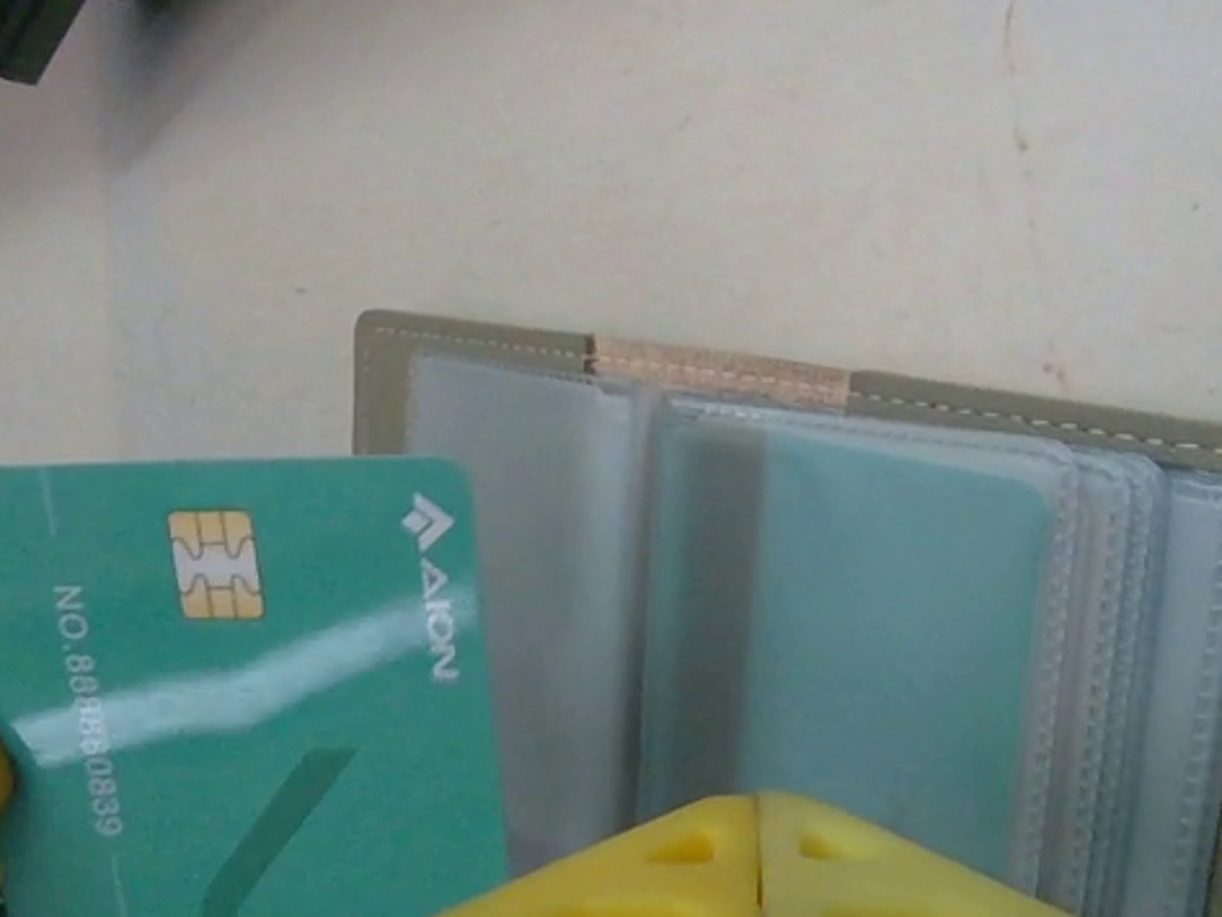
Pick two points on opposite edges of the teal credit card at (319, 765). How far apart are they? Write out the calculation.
Real size ~ 4.9 cm
Edges: (17, 795), (495, 748)
Size in the image = sqrt((495 - 17)**2 + (795 - 748)**2) = 480 px
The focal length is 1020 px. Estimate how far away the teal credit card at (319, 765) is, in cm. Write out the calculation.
Depth = focal length * real size / size in the image = 1020 * 4.9 / 480 = 10.4 cm
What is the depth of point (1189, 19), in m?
0.095
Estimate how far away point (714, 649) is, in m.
0.129
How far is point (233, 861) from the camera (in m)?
0.107
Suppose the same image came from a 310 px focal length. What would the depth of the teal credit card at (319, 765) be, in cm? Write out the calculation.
Depth = focal length * real size / size in the image = 310 * 4.9 / 480 = 3.2 cm
